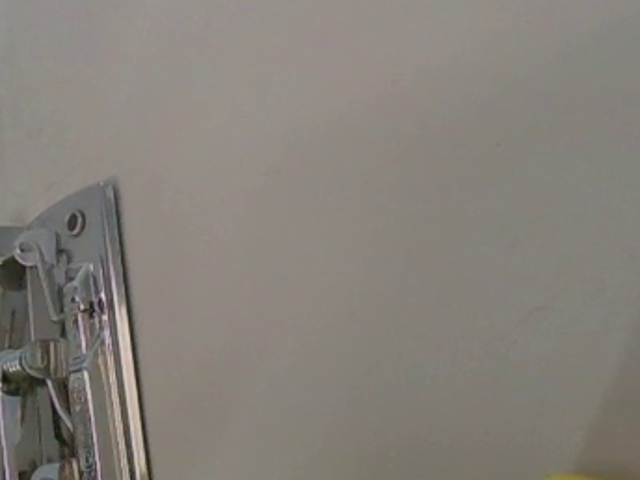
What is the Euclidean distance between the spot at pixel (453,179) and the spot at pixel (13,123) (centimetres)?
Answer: 12.0 centimetres.
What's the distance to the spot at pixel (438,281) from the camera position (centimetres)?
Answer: 11.1 centimetres.
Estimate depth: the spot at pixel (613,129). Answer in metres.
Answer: 0.100 metres.
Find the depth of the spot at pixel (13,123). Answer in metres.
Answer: 0.180 metres.
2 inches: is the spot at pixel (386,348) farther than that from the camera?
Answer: Yes.
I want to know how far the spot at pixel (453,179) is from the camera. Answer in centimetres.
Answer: 11.2 centimetres.
